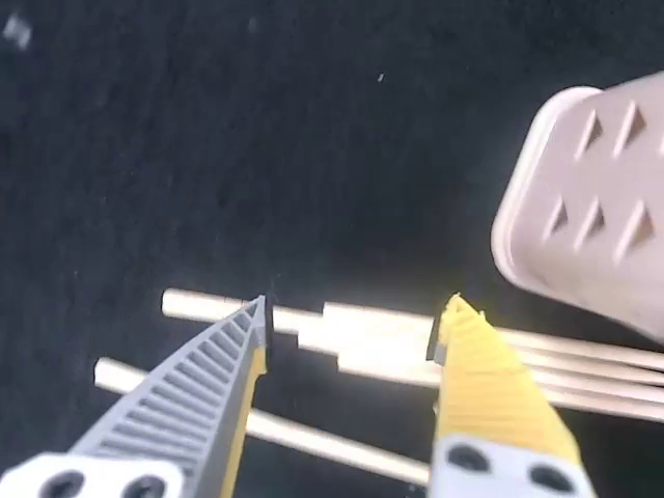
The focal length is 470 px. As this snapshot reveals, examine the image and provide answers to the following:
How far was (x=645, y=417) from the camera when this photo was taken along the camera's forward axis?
0.596ft

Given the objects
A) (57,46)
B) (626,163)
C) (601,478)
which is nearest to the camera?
(626,163)

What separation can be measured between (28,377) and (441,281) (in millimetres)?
146

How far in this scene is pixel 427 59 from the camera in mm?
159

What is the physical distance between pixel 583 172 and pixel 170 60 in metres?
0.13

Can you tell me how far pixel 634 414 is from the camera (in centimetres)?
18.0

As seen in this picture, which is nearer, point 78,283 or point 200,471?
point 200,471

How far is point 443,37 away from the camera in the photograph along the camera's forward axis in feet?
0.52

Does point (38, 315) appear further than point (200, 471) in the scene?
Yes

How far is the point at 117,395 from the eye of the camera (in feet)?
0.54

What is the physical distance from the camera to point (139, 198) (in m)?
0.16

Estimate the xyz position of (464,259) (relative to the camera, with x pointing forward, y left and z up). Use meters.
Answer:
(0.168, -0.051, -0.006)

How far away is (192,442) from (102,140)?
0.11 metres

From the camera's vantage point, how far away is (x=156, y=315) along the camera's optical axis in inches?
6.42

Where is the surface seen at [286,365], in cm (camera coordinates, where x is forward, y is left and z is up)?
(16.8, 1.2, -4.4)

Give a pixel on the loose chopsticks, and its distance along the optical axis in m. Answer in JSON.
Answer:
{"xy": [386, 343], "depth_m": 0.169}

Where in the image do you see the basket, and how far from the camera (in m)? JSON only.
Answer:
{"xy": [602, 208], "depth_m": 0.120}

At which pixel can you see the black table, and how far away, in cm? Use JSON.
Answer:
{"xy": [260, 156], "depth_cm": 15.9}

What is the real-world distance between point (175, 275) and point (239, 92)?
2.56 inches

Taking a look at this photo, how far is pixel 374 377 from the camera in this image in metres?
0.17

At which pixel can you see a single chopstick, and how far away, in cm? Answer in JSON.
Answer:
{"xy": [312, 441], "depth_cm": 17.2}
